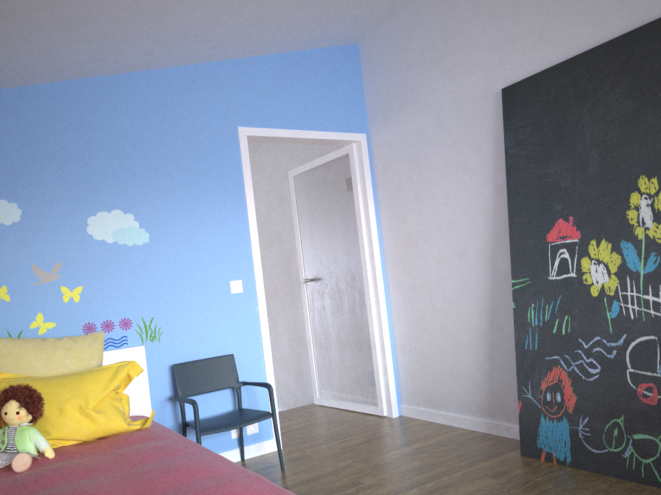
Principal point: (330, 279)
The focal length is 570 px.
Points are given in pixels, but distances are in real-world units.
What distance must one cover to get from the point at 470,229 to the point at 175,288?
1.84m

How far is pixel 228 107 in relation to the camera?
146 inches

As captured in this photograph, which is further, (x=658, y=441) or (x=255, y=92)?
(x=255, y=92)

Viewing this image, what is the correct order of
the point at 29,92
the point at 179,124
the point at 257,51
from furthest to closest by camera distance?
1. the point at 257,51
2. the point at 179,124
3. the point at 29,92

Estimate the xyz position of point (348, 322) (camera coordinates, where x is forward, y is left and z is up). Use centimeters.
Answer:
(454, -15, -35)

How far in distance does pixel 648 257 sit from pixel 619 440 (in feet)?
2.76

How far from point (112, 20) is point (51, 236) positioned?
1184 millimetres

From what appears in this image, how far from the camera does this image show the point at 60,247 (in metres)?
3.13

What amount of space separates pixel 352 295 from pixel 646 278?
2320 mm

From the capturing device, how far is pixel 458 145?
3555 millimetres

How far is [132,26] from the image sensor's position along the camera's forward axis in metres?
2.79

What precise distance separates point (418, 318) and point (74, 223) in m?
2.29

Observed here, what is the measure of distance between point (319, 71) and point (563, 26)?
1.77 meters

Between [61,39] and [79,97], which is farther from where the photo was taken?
[79,97]

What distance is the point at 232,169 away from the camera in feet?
12.1

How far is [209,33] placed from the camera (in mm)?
3182

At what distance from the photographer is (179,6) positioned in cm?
272

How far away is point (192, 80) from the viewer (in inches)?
142

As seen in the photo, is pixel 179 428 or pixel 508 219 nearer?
pixel 508 219

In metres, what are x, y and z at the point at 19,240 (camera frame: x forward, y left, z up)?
(3.03, 1.65, 0.21)

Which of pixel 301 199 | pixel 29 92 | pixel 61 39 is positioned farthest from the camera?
pixel 301 199

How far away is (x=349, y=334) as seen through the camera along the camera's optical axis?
4546 millimetres

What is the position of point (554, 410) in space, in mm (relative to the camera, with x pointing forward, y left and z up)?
(2893, -1135, -666)
